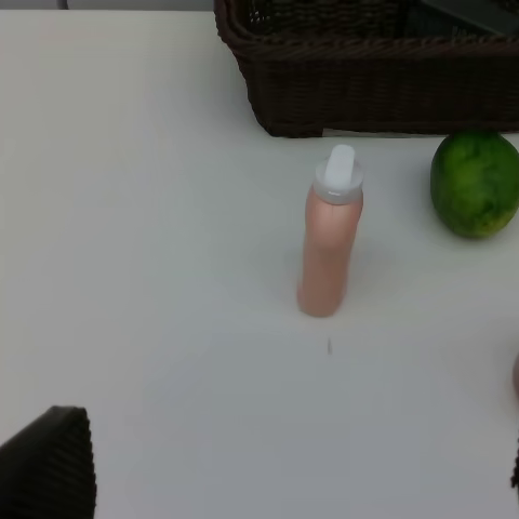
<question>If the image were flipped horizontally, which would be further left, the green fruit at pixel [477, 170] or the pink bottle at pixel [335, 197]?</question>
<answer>The green fruit.</answer>
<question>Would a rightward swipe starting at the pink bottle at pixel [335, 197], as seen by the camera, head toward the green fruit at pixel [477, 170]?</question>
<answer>Yes.</answer>
